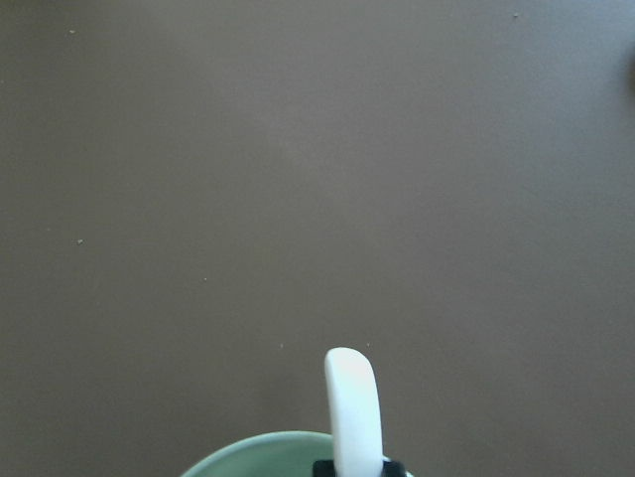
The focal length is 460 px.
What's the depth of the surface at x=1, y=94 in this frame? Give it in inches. From the viewpoint of this photo, the surface at x=1, y=94 is 14.8 inches away.
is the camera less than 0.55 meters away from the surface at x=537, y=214 yes
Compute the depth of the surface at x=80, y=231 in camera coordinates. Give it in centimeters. The depth of the surface at x=80, y=231 is 30.1 centimeters.
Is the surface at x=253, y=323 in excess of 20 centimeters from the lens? yes
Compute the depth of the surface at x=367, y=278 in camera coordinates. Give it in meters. Relative to the camera, the surface at x=367, y=278 sits at a depth of 0.251 meters.
